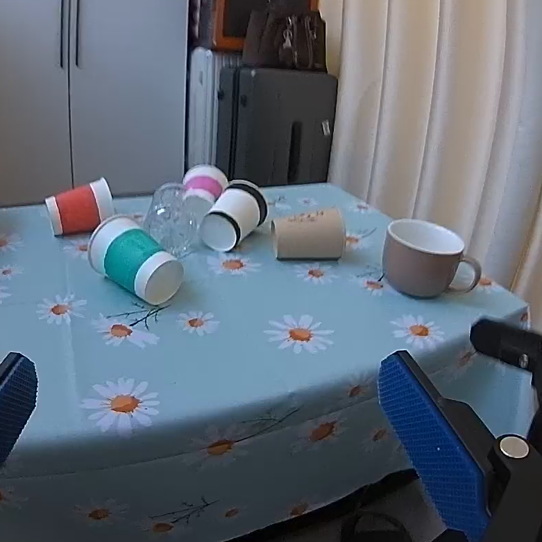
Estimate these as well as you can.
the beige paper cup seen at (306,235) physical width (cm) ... 6
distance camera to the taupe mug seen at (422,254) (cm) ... 44
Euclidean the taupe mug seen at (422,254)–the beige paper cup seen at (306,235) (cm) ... 15
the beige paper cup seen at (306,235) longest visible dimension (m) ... 0.09
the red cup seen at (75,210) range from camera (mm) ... 583
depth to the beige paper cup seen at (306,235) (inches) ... 21
